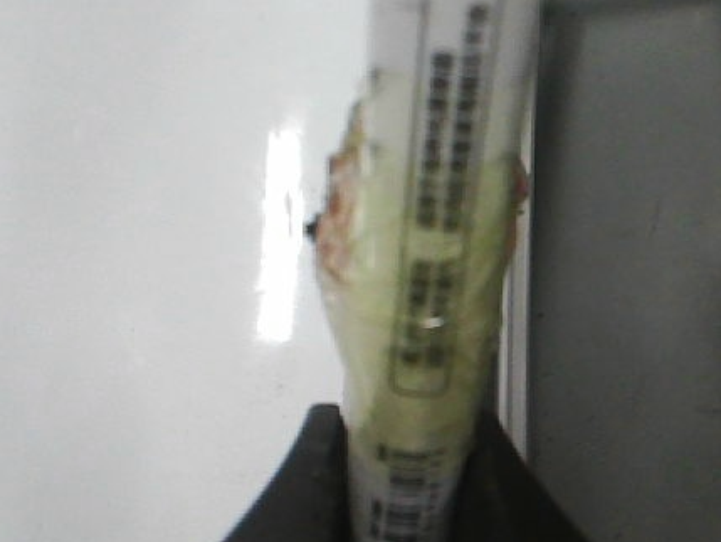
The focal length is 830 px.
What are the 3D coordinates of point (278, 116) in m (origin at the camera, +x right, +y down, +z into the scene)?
(-0.025, -0.047, 0.255)

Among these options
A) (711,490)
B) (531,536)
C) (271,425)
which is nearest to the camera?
(531,536)

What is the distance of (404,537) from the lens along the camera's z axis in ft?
0.337

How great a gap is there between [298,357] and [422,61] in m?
0.175

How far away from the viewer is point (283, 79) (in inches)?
10.15

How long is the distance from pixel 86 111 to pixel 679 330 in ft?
2.668

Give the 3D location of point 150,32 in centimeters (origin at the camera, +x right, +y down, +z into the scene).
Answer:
(-6.2, -7.1, 24.8)

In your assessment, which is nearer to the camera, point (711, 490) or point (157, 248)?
point (157, 248)

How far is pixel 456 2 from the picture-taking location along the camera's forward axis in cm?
7.1

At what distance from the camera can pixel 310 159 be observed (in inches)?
10.05

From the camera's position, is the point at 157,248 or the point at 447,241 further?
the point at 157,248

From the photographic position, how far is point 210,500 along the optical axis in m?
0.228

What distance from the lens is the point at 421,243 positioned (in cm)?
8.3

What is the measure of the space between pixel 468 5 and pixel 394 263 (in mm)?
27

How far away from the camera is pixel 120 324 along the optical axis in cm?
23.0

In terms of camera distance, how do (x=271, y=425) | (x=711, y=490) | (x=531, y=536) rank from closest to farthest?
(x=531, y=536)
(x=271, y=425)
(x=711, y=490)

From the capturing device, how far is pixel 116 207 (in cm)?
23.5

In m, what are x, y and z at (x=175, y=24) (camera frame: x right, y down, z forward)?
(-0.055, -0.074, 0.251)

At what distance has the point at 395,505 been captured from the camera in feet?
0.326

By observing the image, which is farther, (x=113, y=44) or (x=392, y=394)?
(x=113, y=44)

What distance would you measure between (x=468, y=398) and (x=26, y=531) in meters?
0.159

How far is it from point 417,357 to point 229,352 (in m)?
0.153

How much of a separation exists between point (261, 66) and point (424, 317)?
0.610 feet
